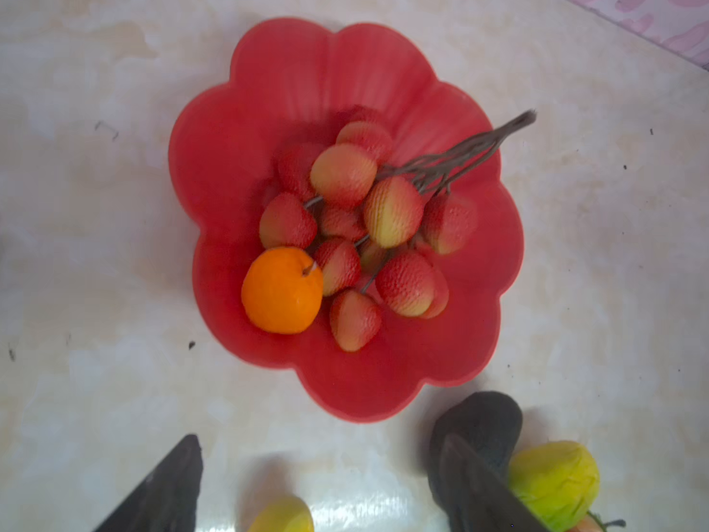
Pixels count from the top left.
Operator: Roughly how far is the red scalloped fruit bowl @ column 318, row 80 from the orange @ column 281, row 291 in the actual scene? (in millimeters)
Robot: 153
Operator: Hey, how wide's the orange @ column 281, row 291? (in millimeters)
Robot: 47
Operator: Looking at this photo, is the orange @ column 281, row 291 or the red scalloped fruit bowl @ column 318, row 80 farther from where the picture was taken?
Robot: red scalloped fruit bowl
